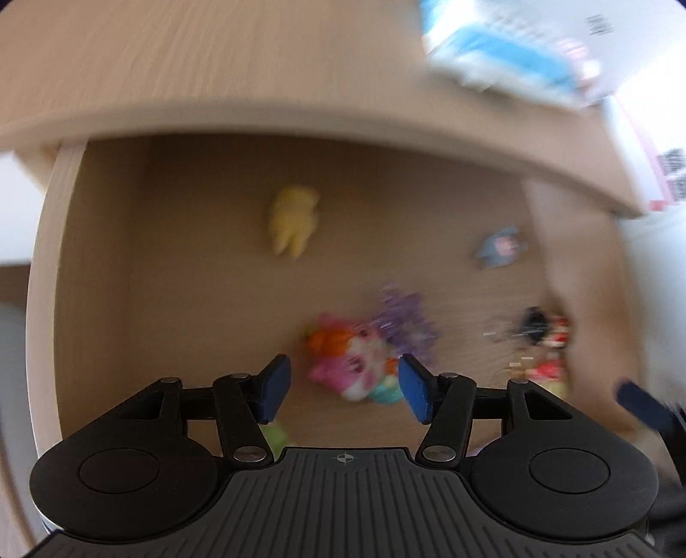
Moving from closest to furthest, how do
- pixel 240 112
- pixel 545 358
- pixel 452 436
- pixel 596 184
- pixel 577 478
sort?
pixel 577 478, pixel 452 436, pixel 240 112, pixel 596 184, pixel 545 358

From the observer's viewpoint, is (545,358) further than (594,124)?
Yes

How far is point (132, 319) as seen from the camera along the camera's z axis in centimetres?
17.8

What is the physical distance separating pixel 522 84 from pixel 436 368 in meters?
0.212

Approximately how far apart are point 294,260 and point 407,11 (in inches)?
7.38

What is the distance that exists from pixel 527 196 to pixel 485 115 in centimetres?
24.8

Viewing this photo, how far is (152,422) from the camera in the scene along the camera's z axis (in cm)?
6.5

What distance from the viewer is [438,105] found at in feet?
0.413

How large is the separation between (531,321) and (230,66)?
330 millimetres

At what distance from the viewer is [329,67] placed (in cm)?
11.1

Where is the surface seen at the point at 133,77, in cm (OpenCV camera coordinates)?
(-7.9, -7.9, 8.3)

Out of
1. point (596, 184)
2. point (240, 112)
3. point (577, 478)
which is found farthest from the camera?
point (596, 184)

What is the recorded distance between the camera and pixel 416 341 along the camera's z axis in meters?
0.244

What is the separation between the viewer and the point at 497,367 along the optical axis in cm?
26.9

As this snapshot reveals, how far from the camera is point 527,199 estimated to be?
332 millimetres

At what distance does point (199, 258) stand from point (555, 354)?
35.5 cm

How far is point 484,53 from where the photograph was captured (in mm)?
116

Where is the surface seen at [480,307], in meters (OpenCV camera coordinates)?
(0.125, 0.020, 0.273)

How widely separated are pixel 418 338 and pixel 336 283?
0.077 m

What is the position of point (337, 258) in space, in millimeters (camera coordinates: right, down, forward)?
(-4, -20, 236)

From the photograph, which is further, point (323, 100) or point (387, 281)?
point (387, 281)

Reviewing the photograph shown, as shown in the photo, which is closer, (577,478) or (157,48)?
(577,478)

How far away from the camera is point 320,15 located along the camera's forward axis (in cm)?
11.8
